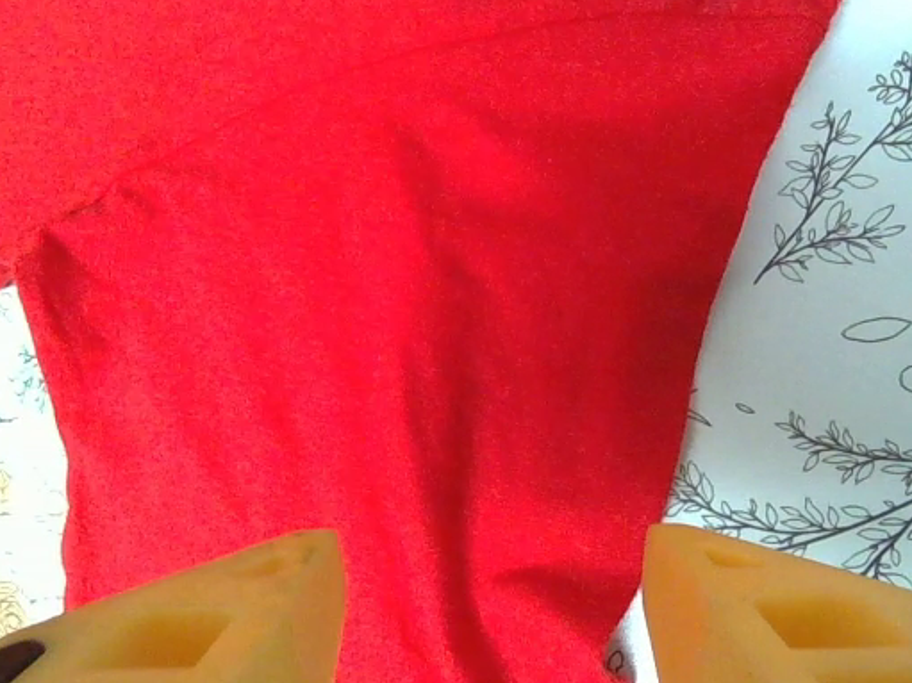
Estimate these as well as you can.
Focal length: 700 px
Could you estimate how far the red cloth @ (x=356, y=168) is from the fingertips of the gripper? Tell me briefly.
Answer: Distance from the fingertips to the red cloth: 10.6 cm.
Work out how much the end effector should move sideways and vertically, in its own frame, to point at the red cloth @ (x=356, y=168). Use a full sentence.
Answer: It's 3.2 cm left and 2.8 cm up in the gripper's frame.
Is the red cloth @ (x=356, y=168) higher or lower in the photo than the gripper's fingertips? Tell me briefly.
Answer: In the photo, the red cloth @ (x=356, y=168) appears higher than the gripper's fingertips.
